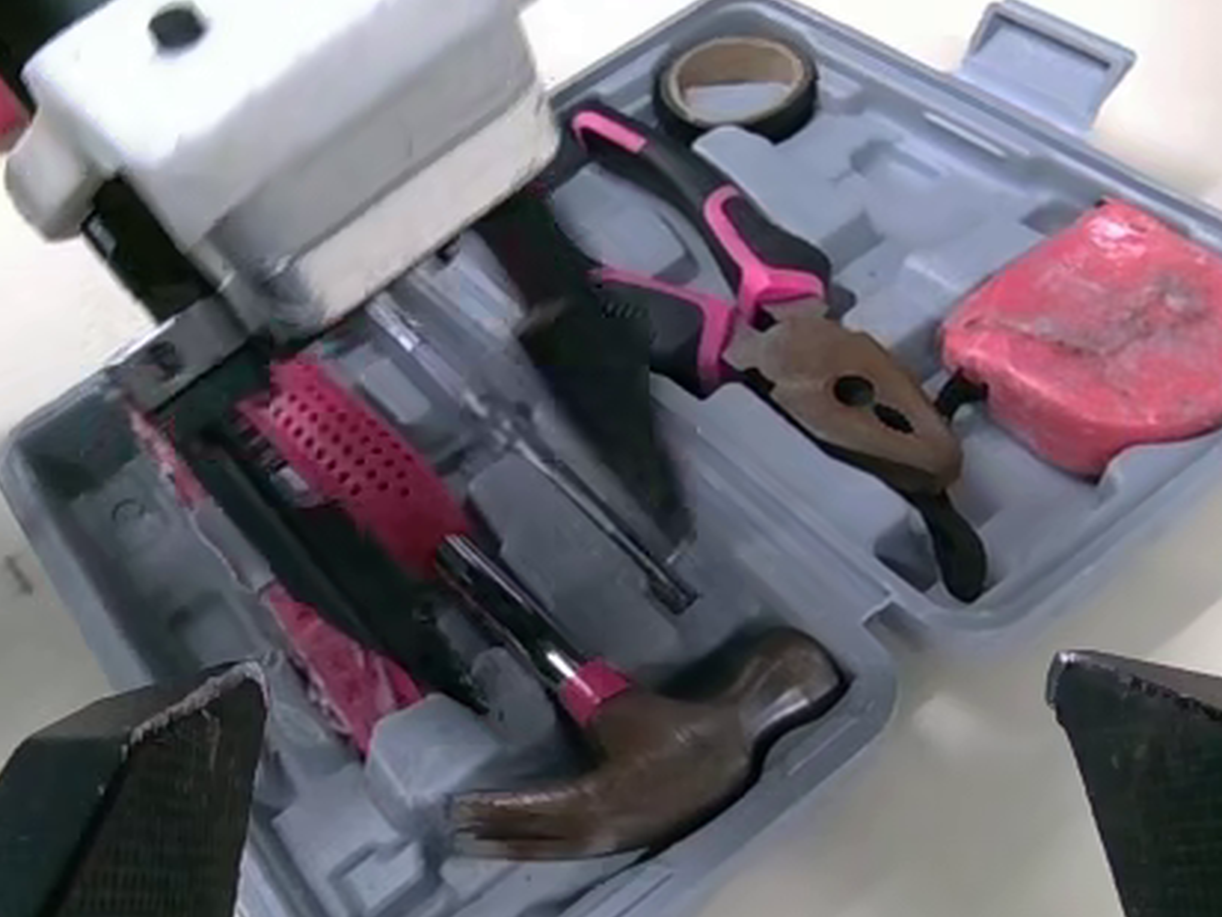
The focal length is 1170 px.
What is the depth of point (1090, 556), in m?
0.219
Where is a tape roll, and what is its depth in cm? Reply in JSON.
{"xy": [737, 81], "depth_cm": 32.8}
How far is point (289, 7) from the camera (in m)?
0.113
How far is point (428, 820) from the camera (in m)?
0.215
